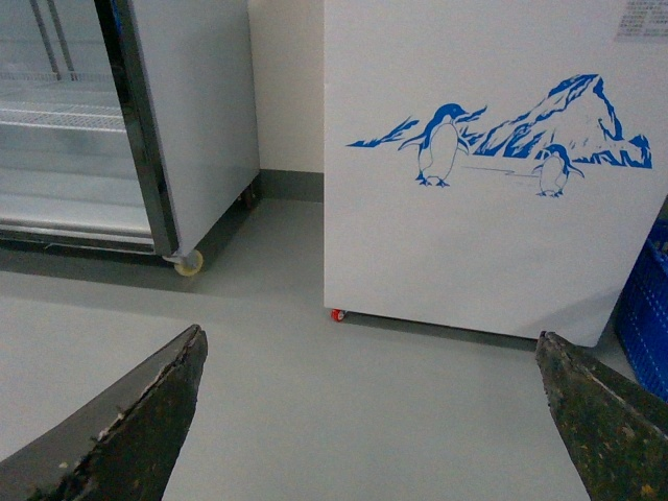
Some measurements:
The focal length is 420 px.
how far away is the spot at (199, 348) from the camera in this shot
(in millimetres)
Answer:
96 mm
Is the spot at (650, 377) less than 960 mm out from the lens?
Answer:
yes
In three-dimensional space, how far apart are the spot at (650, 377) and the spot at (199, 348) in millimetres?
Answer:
843 mm
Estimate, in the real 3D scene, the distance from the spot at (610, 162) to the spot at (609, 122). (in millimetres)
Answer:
56 mm
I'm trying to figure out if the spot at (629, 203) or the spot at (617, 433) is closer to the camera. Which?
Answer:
the spot at (617, 433)
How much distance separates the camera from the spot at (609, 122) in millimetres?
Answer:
551 mm
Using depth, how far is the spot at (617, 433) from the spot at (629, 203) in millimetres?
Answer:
654 mm
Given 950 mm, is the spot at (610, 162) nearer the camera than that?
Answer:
yes
